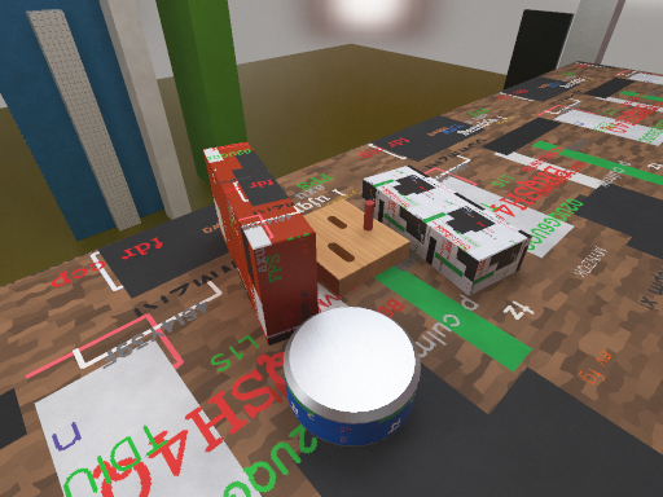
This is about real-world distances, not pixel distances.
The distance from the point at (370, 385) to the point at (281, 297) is 8.3 centimeters.
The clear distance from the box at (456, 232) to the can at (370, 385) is 9.0 centimeters.
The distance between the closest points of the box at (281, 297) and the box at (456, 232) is 11.2 centimeters.
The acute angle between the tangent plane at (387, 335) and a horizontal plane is 0°.
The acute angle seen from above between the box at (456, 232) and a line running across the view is 59°.
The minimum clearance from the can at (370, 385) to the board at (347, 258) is 4.1 centimeters.
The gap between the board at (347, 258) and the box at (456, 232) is 1.0 centimeters.
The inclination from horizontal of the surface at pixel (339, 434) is 90°.
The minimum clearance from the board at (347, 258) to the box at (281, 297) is 0.7 centimeters.
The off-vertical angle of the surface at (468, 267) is 0°.
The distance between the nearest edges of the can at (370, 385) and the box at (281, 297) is 1.1 centimeters.
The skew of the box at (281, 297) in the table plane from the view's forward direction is 25°.
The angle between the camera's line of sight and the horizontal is 38°.
